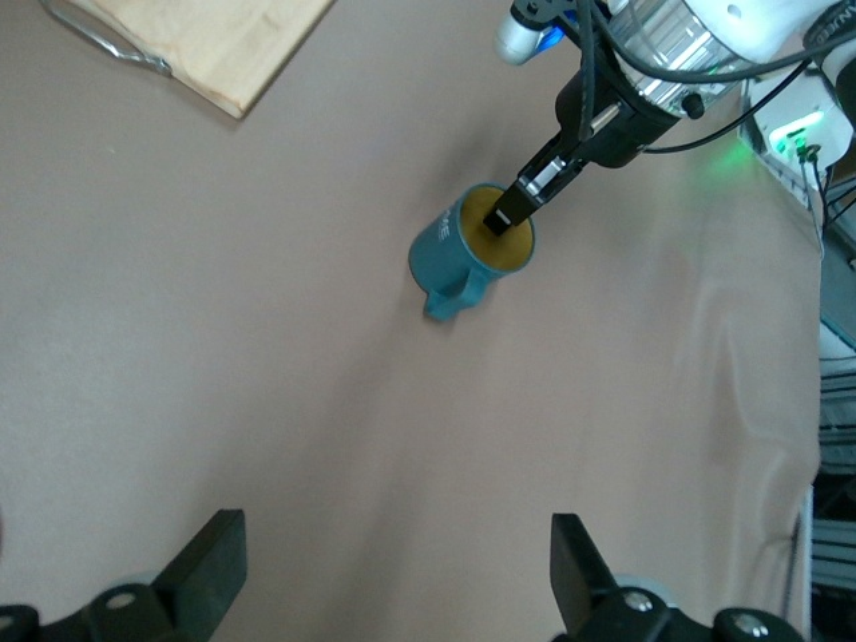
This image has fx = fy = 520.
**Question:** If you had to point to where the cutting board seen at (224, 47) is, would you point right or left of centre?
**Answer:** left

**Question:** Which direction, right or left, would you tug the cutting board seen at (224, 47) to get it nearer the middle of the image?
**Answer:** right

